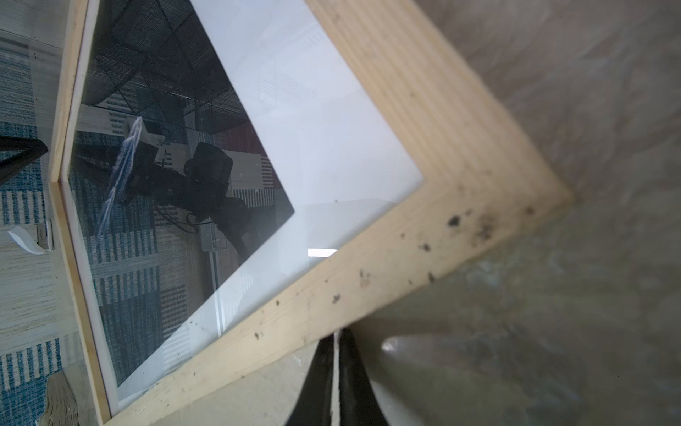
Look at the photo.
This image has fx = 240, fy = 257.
farther one between the reflecting pane @ (313, 121) and pixel (245, 373) ... pixel (245, 373)
distance from camera to pixel (538, 296) ... 0.063 m
pixel (485, 53) depth (from camera) ... 0.063 m
sensor-to-pixel (452, 335) distance ... 0.076 m
pixel (559, 155) depth from viewpoint ... 0.058 m
pixel (437, 25) distance from lens ... 0.065 m
Euclidean distance pixel (245, 373) to the reflecting pane @ (313, 121) ... 0.116 m
lens-to-pixel (496, 340) distance ... 0.069 m
